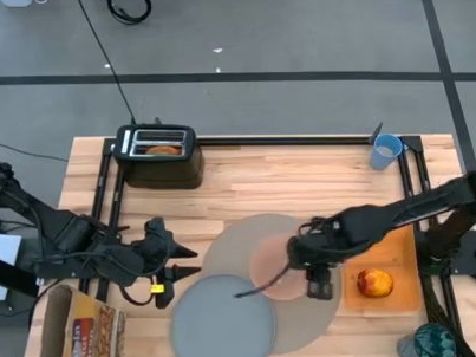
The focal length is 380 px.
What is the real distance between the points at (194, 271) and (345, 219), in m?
0.317
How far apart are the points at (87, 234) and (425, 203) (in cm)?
58.3
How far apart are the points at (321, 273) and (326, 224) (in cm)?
14.5
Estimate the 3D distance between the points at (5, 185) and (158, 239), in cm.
28.9
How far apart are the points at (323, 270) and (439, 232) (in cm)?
31.3
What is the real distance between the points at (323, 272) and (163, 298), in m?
0.332
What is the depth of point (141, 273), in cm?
70.5
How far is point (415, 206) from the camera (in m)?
0.649
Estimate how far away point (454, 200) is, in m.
0.634
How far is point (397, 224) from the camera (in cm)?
64.7
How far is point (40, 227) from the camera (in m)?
0.642
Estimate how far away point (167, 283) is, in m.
0.684
